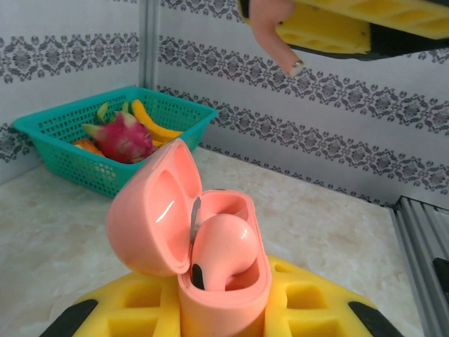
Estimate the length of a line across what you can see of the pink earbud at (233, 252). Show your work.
True size ≈ 1.5 cm
Edge pixels: (192, 252), (257, 252)
Size in pixels = 257 - 192 = 65 px
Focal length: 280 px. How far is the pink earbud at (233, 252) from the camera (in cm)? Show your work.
Distance = focal length · true size / size in pixels = 280 · 1.5 / 65 = 6.5 cm
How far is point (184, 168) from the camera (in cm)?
9.5
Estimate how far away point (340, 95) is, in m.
0.630
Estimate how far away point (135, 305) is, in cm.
7.1
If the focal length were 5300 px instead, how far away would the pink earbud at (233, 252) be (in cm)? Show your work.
Distance = focal length · true size / size in pixels = 5300 · 1.5 / 65 = 122.3 cm
